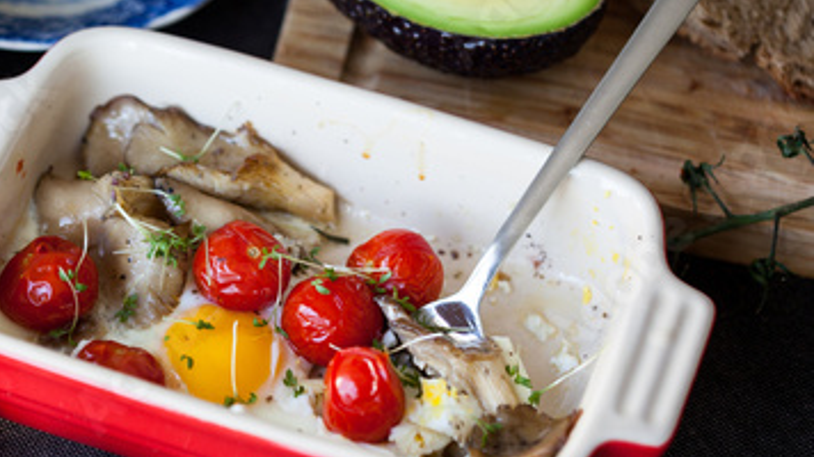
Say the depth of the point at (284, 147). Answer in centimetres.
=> 55.5 centimetres or so.
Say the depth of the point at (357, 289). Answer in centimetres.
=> 51.6 centimetres or so.
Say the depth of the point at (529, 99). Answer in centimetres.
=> 60.5 centimetres or so.
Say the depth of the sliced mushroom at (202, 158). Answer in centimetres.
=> 55.5 centimetres or so.
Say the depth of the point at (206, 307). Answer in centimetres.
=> 52.6 centimetres or so.
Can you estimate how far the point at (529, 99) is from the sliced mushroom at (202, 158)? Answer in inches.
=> Just about 4.9 inches.
